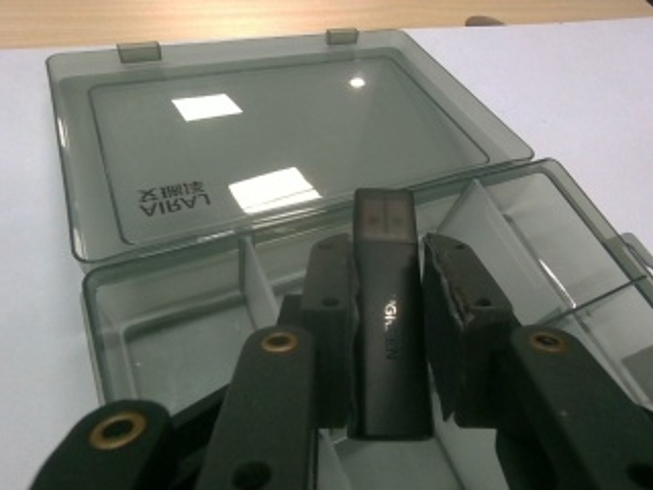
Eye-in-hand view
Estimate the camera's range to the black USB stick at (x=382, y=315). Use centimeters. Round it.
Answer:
About 9 centimeters.
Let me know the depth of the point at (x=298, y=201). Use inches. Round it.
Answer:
About 8 inches.
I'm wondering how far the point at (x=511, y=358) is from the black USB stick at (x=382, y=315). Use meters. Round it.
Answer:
About 0.03 meters.
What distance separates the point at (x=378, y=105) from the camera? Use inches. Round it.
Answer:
About 10 inches.
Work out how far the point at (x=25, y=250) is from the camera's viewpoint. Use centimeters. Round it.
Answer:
About 17 centimeters.
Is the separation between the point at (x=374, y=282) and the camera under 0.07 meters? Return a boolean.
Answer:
False
